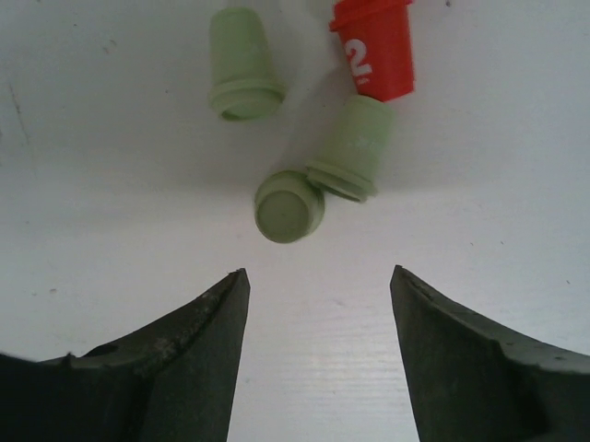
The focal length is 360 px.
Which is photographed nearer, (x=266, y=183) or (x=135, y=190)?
(x=266, y=183)

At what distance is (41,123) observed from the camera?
19.9cm

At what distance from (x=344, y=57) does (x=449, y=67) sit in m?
0.050

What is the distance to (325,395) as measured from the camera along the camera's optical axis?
21.3cm

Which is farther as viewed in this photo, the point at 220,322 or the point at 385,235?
the point at 385,235

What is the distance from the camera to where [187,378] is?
0.077 metres

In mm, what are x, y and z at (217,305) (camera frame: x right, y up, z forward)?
(-23, -24, 103)

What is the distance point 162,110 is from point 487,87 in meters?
0.161

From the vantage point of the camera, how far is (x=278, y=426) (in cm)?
22.2

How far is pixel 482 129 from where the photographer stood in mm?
172

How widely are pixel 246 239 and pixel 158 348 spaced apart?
125mm

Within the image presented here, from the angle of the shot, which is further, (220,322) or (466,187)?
(466,187)

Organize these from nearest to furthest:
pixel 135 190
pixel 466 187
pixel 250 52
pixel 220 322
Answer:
pixel 220 322 < pixel 250 52 < pixel 466 187 < pixel 135 190

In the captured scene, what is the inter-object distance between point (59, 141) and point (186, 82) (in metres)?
0.082

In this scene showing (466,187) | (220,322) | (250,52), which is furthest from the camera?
(466,187)

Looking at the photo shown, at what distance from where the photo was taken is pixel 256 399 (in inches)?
8.65

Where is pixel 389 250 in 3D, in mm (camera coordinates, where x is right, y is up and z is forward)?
(49, -15, 190)

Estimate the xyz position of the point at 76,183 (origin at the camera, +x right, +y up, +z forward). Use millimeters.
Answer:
(-125, 22, 204)

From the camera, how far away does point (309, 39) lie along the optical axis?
173 millimetres

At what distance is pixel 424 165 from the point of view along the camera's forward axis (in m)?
0.179

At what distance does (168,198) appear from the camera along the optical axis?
0.199 m

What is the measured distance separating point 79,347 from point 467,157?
0.254m

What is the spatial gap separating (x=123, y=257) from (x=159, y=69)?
0.351 feet
